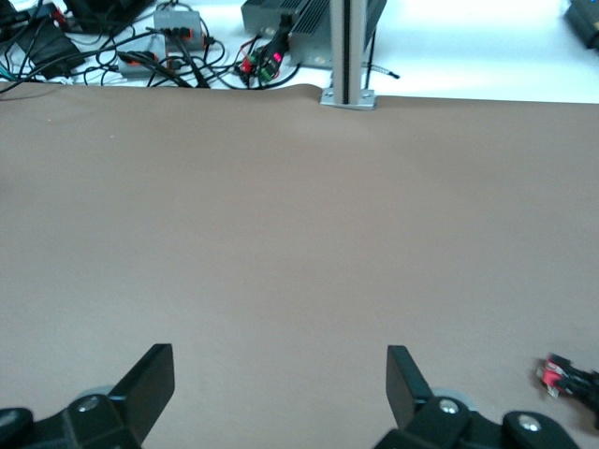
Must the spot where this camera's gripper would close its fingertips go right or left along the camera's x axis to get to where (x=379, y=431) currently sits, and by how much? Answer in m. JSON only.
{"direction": "right", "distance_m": 0.077}

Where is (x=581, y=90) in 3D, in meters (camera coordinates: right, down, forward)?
(0.416, -0.206, 0.536)

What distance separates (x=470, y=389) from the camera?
322mm

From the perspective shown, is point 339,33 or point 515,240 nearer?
point 515,240

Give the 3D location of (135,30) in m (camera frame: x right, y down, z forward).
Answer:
(-0.358, -0.424, 0.769)

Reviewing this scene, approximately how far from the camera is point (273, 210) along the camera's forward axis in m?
0.454

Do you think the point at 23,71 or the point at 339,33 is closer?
the point at 339,33

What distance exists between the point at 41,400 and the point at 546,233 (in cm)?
55.2

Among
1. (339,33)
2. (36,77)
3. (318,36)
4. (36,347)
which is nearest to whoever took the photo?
(36,347)

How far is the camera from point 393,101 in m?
0.547

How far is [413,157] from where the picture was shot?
0.481 metres

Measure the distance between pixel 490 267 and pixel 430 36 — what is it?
18.62 inches

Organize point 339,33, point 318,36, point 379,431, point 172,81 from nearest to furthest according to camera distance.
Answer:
point 379,431
point 339,33
point 318,36
point 172,81

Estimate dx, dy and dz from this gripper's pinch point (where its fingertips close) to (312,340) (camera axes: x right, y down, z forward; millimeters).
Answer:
(20, 49, 196)

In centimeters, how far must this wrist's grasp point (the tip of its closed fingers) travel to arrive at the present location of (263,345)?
20.6

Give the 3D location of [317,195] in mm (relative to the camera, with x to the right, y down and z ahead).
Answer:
(19, -42, 460)

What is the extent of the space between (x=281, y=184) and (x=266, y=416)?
272 millimetres

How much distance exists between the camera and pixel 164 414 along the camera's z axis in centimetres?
33.3

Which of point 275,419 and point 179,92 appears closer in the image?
point 275,419

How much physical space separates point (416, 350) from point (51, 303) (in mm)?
401

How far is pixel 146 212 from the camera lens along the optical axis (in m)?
0.471

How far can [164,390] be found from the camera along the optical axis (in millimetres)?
143

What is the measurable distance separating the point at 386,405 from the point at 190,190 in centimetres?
34.8

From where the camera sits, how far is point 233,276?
40.8 cm

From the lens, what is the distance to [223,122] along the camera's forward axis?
55.6 cm

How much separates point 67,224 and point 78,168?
0.342 ft

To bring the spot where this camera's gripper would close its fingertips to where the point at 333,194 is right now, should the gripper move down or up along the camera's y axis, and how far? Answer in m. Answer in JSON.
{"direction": "up", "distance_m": 0.106}
